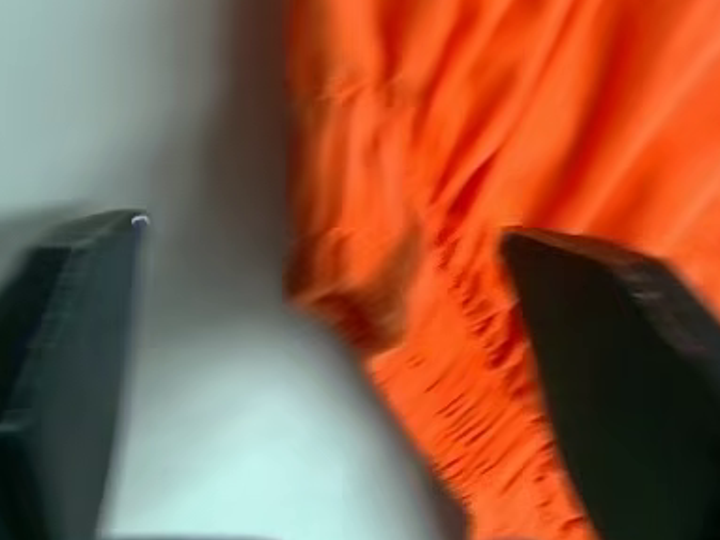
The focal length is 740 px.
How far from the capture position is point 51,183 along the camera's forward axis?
10.2 cm

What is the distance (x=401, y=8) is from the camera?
0.11 meters

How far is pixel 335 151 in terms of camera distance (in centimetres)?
9.5

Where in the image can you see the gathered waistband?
(433, 369)

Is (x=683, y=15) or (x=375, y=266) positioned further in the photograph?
(x=683, y=15)

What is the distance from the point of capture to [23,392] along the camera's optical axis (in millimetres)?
62

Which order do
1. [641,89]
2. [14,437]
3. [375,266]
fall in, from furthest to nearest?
[641,89] → [375,266] → [14,437]

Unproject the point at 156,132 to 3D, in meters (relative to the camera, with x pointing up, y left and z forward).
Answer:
(0.021, 0.030, 0.107)

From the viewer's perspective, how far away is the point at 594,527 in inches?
3.51

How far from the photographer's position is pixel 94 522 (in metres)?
0.08

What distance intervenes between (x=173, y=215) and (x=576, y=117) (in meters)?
0.08

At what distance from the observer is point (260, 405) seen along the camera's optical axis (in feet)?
0.44

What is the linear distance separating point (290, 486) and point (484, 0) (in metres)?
0.10

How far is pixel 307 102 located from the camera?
0.10 metres

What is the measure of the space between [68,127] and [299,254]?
3.8 cm

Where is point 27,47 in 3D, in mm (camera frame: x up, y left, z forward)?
(30, 45, 94)

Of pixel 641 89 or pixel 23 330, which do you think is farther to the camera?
pixel 641 89

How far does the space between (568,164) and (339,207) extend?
0.07m
